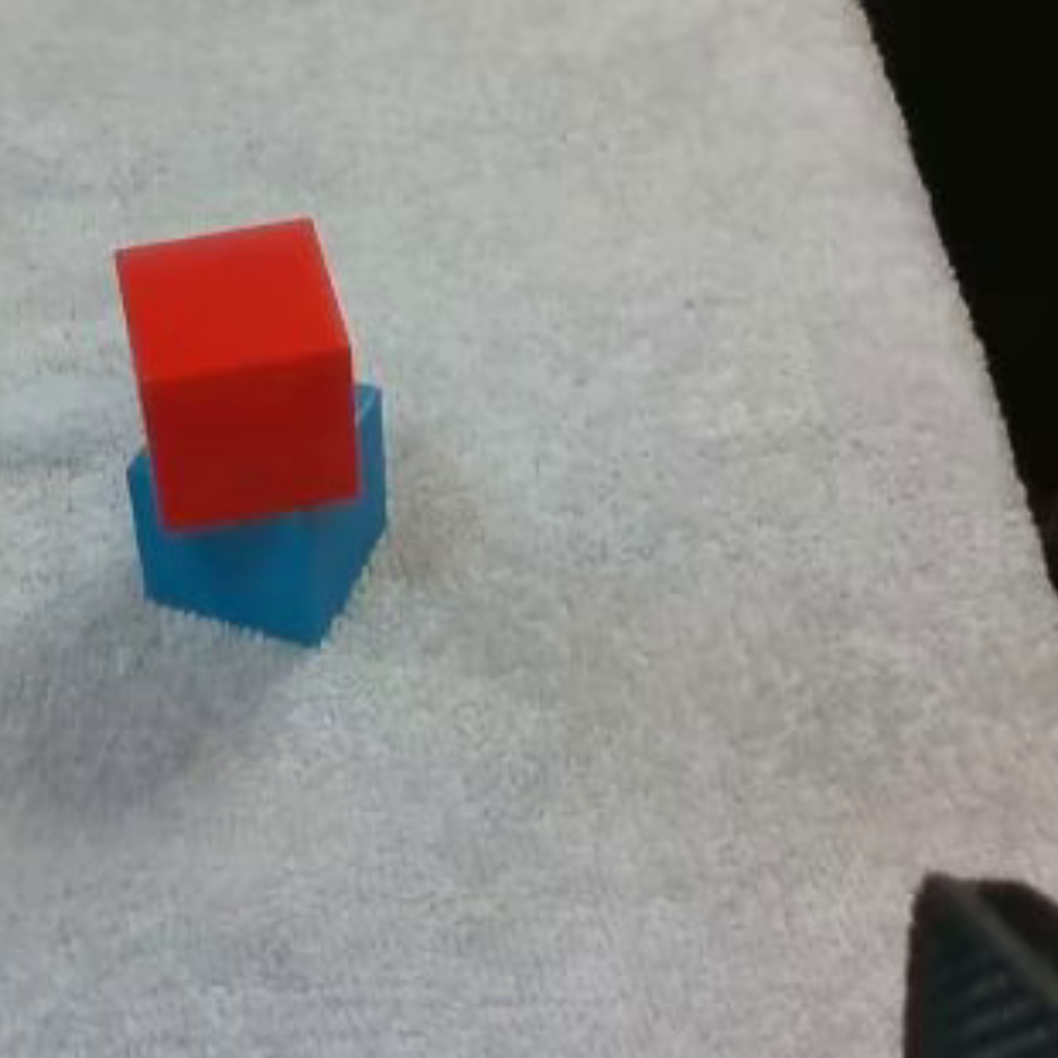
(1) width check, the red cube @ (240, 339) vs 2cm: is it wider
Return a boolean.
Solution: true
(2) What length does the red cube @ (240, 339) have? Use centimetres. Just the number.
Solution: 5.5
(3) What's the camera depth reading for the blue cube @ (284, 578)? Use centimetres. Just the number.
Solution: 42.2
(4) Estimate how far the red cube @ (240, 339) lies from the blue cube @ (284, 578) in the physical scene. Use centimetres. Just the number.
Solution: 6.0
